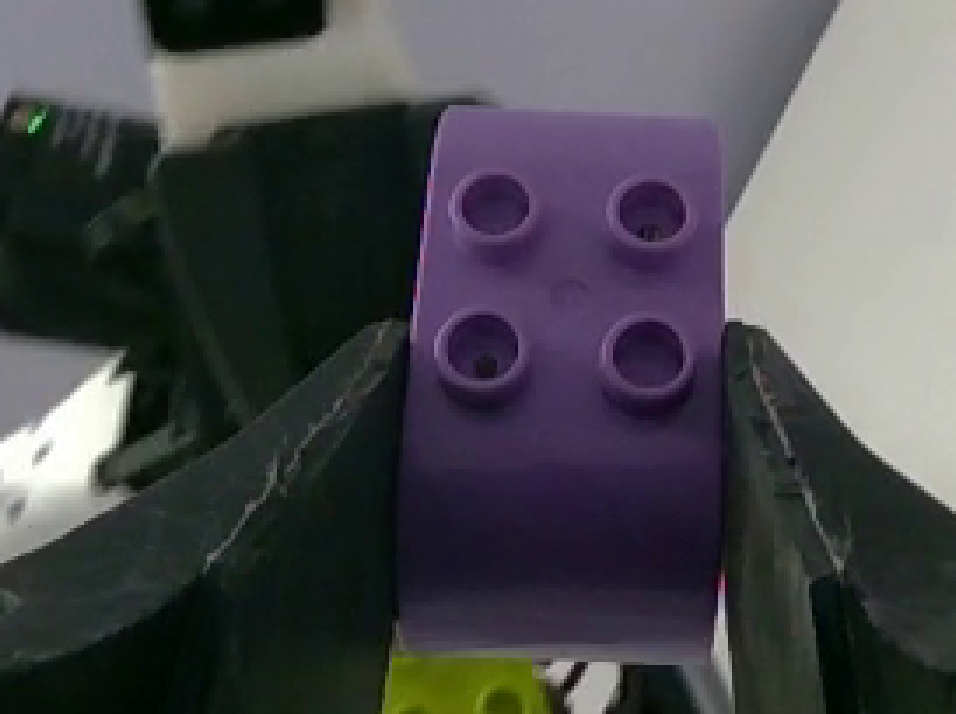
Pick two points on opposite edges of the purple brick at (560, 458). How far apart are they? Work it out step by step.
Real span ≈ 5.6 cm
Edges: (554, 657), (572, 118)
Span in pixels = sqrt((572 - 554)^2 + (657 - 118)^2) = 539 px
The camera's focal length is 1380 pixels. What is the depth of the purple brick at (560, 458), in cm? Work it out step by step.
Depth = focal length * real span / span in pixels = 1380 * 5.6 / 539 = 14.3 cm
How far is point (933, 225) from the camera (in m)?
0.663
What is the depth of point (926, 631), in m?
0.068
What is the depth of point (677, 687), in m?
0.715
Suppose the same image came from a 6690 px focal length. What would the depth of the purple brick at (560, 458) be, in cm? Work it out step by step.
Depth = focal length * real span / span in pixels = 6690 * 5.6 / 539 = 69.5 cm
